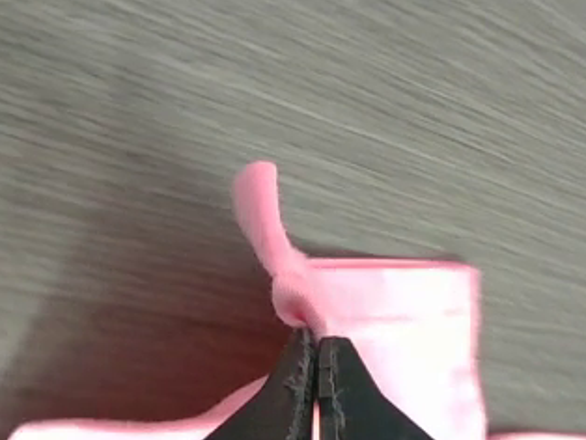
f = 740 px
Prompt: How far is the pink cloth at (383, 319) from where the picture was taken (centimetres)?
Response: Around 25.6 centimetres.

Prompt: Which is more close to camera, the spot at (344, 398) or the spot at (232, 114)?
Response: The spot at (344, 398) sits closer.

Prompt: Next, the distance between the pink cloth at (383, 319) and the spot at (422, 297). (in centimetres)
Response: It's about 1.8 centimetres.

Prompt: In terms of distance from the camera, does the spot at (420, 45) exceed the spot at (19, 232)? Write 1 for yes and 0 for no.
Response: 1

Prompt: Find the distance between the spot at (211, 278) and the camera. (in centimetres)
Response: Around 22.9 centimetres.

